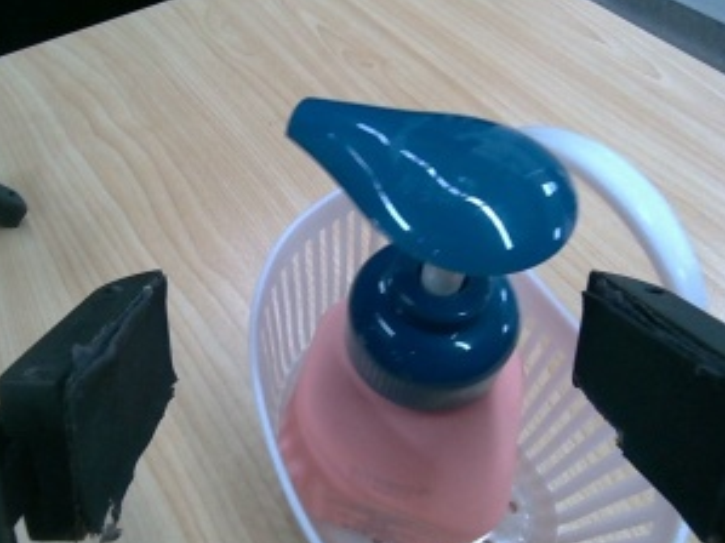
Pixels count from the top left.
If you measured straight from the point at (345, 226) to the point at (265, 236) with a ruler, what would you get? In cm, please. 10.7
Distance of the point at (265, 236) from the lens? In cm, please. 28.7
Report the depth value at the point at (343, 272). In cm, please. 20.1
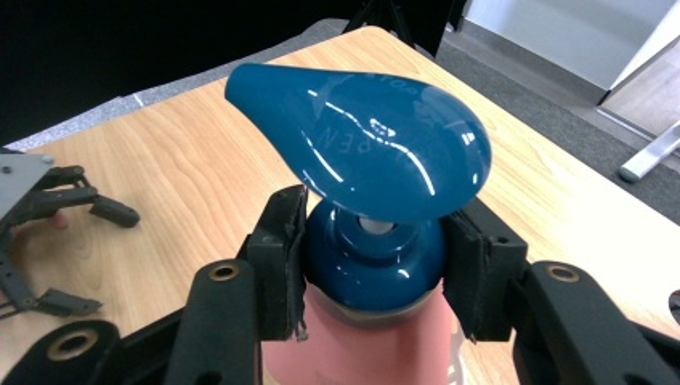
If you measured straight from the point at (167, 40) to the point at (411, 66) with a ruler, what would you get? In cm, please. 52.7
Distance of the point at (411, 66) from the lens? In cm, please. 51.7
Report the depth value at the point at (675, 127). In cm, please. 136.7
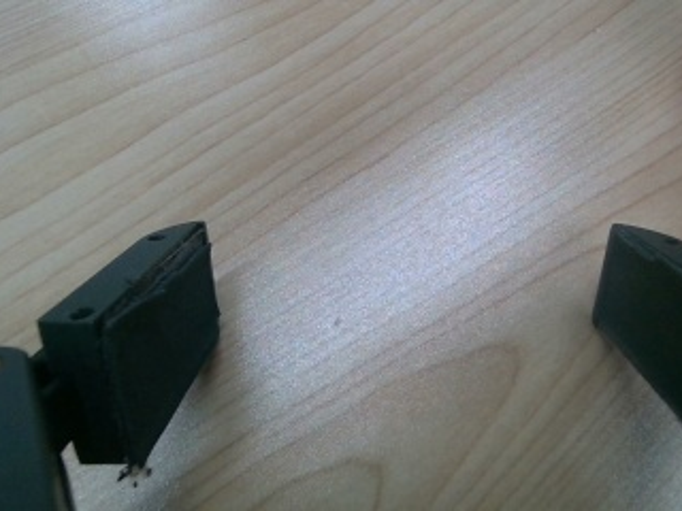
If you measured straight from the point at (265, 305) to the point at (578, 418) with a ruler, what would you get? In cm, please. 6.9
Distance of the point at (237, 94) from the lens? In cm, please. 12.9
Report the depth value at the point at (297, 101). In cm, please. 12.7
